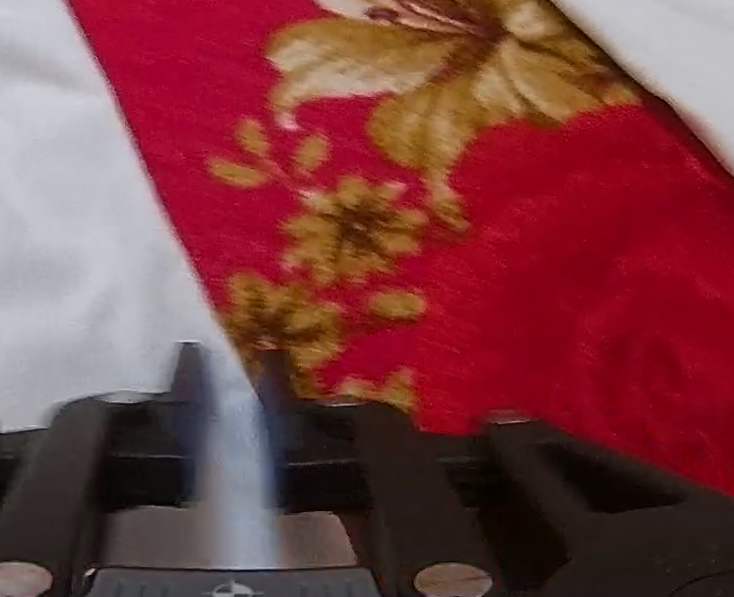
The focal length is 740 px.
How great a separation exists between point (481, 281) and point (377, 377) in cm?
3.9

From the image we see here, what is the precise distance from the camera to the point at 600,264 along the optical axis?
0.199 m

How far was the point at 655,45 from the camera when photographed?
240mm

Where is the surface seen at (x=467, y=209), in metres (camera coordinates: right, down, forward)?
(0.027, -0.024, 0.201)

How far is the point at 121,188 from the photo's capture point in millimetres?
181

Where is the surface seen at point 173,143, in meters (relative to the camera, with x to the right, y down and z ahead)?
(-0.053, -0.043, 0.198)

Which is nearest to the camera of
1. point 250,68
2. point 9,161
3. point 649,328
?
point 9,161

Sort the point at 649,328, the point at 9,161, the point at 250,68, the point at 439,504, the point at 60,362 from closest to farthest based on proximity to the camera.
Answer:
the point at 439,504, the point at 60,362, the point at 9,161, the point at 649,328, the point at 250,68

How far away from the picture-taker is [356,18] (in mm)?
232

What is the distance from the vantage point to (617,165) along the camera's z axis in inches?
8.54

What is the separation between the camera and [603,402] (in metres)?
0.181

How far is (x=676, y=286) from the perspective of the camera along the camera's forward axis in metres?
0.199

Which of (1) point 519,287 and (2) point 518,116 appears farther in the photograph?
(2) point 518,116

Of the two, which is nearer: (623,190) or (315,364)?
(315,364)

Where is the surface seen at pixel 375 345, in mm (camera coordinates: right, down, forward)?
(2, 11, 178)

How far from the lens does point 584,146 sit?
219 mm

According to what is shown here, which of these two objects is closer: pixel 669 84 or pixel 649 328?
pixel 649 328

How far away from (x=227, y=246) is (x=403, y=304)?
0.152 ft

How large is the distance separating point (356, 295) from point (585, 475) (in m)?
0.106

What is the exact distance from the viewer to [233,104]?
20.7cm

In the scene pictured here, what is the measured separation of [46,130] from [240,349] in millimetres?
84

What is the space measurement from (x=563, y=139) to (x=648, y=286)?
52 mm

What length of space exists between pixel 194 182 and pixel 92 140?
31 mm
